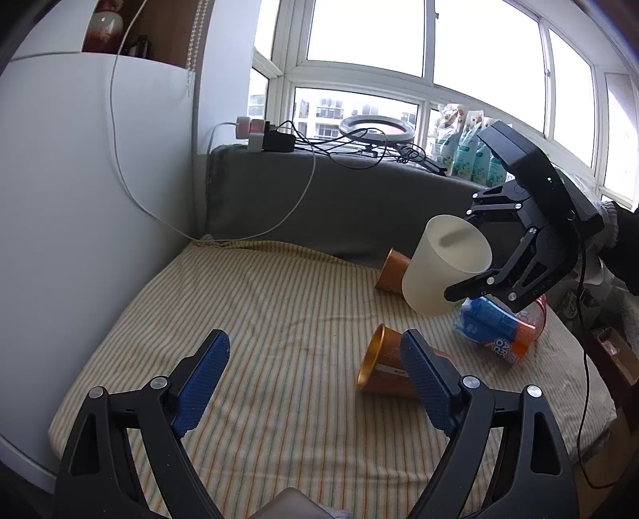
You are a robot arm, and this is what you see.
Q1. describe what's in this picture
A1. A wrist view of an open black gripper over a striped fabric surface with several cups on it, while another gripper on the right holds a cup near a window.

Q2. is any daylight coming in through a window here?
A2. Yes, bright daylight is coming through the windows at the back.

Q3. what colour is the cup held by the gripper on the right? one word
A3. White

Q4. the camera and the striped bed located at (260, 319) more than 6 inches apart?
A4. yes

